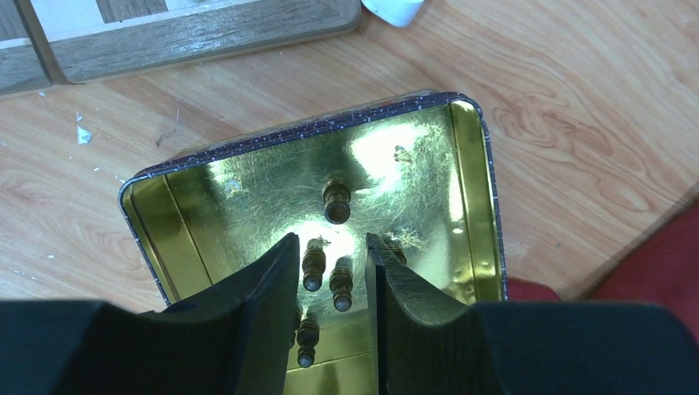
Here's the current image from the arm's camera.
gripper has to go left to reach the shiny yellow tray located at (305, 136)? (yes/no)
yes
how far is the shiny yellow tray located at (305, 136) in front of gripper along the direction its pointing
Roughly 2 in.
